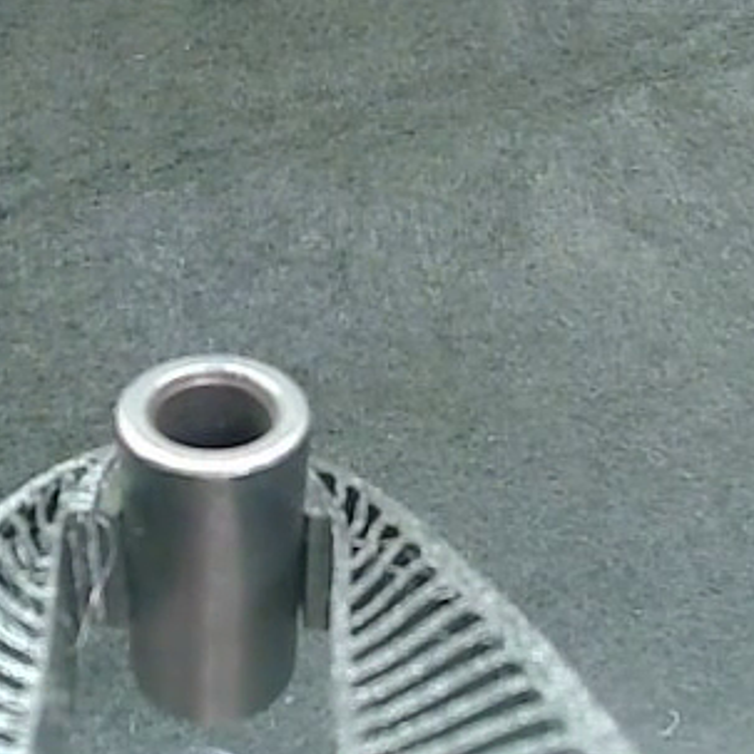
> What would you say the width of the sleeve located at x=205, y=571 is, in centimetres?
Maybe 2.0cm.
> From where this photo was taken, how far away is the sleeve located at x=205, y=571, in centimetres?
Estimated at 11.3cm.
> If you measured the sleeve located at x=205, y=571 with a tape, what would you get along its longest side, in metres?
That's around 0.041m.
